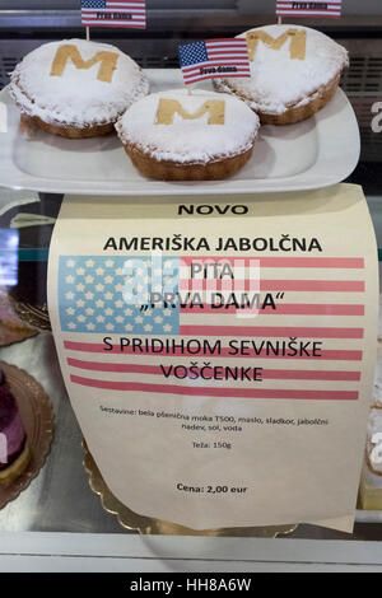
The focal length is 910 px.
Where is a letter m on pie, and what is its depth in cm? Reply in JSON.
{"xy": [178, 110], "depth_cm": 61.6}
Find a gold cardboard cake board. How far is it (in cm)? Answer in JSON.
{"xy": [162, 524], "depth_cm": 73.5}
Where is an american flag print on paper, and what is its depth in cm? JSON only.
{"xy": [209, 335], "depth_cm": 58.2}
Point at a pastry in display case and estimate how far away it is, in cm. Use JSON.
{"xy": [189, 135], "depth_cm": 60.5}
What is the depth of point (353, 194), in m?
0.604
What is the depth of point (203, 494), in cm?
66.4
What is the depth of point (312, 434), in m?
0.618
